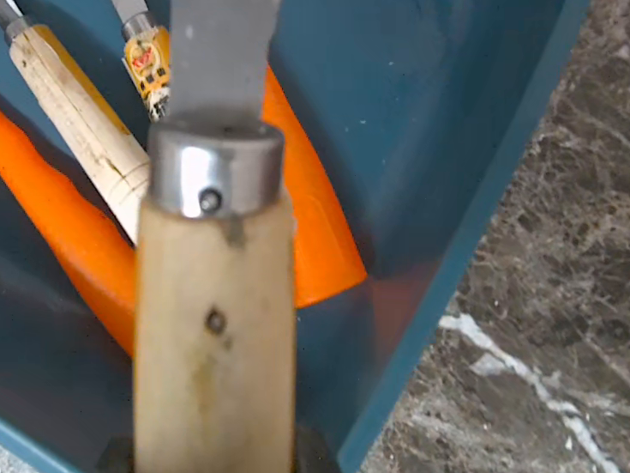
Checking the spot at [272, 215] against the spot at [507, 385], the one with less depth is the spot at [272, 215].
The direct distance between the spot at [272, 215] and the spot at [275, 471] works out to 30 millimeters.
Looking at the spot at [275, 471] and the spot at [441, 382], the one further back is the spot at [441, 382].
